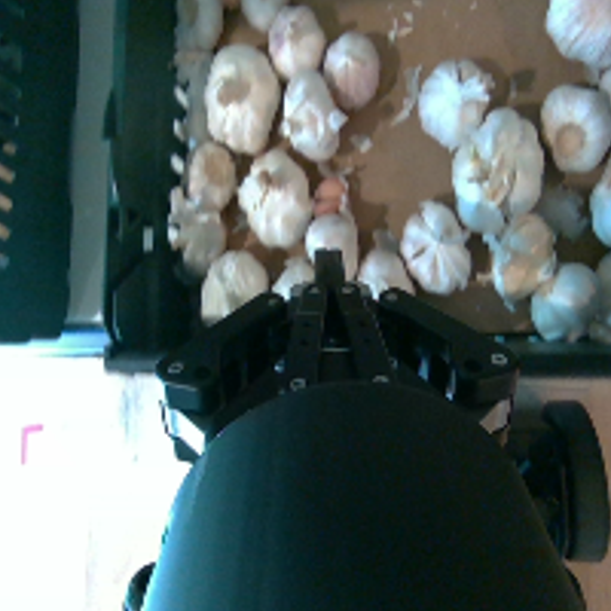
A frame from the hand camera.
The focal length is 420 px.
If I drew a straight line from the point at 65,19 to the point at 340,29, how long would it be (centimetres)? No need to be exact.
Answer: 36 centimetres.
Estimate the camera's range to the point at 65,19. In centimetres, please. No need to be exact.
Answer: 47 centimetres.
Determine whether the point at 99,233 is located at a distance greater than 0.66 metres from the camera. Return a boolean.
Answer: False
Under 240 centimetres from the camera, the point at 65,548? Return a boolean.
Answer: True
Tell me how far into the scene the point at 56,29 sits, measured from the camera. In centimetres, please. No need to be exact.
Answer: 46 centimetres.
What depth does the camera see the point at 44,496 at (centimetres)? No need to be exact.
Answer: 101 centimetres.
